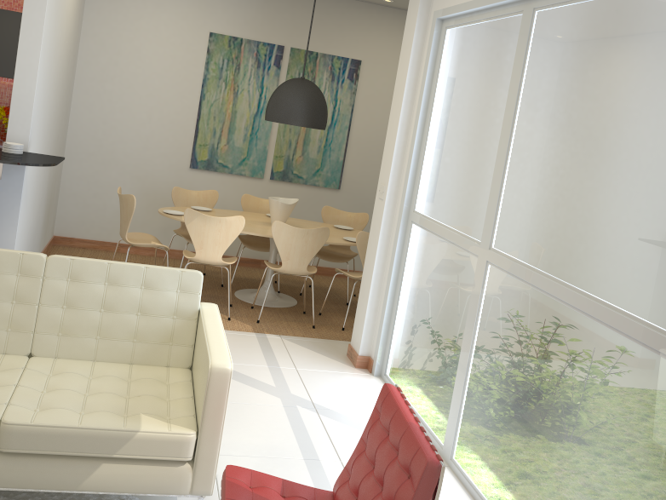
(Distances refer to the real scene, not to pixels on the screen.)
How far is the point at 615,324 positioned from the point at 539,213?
0.83 meters

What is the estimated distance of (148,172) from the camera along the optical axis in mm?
8214

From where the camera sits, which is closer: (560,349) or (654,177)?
(654,177)

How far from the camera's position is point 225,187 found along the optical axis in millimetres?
8440

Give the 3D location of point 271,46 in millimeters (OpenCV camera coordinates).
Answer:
(-685, -2254, 8199)

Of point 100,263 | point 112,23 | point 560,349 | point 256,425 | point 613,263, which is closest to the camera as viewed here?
point 613,263

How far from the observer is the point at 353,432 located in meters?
4.64

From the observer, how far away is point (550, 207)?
3619 millimetres

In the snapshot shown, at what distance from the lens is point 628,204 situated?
3.04 meters

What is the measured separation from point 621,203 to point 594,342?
1.95 feet

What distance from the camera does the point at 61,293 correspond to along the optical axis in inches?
150

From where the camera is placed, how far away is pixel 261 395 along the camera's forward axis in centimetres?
496

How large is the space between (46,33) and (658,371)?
190 inches

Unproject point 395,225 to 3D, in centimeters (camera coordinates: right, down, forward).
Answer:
(46, -19, 560)

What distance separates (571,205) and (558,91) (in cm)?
61

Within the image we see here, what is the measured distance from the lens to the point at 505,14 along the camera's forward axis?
14.1 feet

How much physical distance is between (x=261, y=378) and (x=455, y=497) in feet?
5.60

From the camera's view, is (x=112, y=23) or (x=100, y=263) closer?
(x=100, y=263)

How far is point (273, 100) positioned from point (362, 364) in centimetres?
263

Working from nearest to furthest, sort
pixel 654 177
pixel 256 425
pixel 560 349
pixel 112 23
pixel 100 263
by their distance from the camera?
pixel 654 177 < pixel 560 349 < pixel 100 263 < pixel 256 425 < pixel 112 23

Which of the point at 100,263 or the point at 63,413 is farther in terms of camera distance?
the point at 100,263

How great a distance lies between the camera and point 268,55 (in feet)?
27.0

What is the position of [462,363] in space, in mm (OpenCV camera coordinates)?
(736, 641, 4372)
